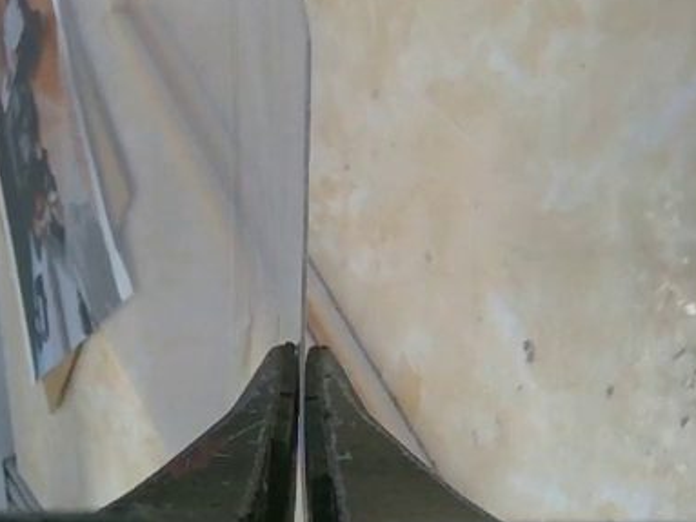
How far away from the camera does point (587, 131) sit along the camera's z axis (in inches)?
7.29

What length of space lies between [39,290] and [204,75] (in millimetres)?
357

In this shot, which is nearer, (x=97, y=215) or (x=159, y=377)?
(x=159, y=377)

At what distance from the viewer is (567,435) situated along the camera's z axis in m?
0.202

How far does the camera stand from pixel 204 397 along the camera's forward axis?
391mm

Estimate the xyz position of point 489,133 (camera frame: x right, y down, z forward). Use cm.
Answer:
(3.8, -3.4, 21.0)

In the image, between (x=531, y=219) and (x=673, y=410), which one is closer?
(x=673, y=410)

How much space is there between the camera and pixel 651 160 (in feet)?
0.565

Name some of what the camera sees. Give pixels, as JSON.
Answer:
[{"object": "clear thin sheet", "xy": [226, 88]}]

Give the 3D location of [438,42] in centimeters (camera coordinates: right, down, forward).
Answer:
(2.5, -6.1, 22.1)

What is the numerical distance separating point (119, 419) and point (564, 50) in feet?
1.353

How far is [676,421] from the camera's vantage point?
17.6 centimetres

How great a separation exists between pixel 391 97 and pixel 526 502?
12.4 centimetres

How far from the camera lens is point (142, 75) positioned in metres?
0.403

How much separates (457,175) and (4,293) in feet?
2.196

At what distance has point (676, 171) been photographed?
0.168 m

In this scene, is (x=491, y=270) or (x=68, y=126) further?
(x=68, y=126)

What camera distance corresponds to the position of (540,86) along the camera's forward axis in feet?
0.639
